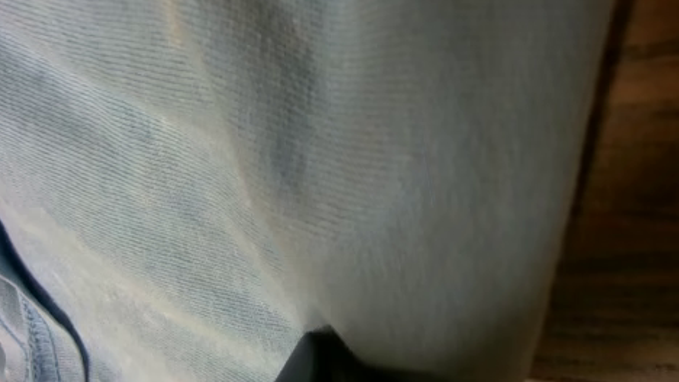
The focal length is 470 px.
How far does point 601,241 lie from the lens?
69mm

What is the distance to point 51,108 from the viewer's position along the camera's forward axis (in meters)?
0.113

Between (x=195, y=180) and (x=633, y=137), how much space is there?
3.10 inches

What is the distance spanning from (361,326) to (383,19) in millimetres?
53

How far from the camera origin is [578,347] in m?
0.078

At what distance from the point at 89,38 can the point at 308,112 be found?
52 millimetres

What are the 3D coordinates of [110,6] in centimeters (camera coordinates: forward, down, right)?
(8.9, -3.6, -4.4)

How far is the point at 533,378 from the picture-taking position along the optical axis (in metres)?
0.085

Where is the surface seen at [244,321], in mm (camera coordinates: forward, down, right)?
(109, 30, -22)

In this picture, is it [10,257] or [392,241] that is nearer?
[392,241]

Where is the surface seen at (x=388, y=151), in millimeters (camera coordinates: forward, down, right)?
(74, -6, 8)

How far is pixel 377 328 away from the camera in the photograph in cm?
8.6

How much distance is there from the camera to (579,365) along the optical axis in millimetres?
79

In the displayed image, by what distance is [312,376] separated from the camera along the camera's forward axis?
73 millimetres

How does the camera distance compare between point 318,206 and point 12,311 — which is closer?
point 318,206

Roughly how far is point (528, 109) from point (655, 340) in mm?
40

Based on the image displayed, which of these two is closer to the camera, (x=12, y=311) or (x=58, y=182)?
(x=58, y=182)

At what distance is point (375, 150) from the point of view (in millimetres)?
74

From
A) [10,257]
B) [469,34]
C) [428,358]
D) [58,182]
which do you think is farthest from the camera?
[10,257]

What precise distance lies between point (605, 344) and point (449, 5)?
5.8 cm

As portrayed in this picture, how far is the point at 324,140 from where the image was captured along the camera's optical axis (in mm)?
78

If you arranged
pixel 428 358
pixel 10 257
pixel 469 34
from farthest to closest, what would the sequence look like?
pixel 10 257 > pixel 428 358 > pixel 469 34
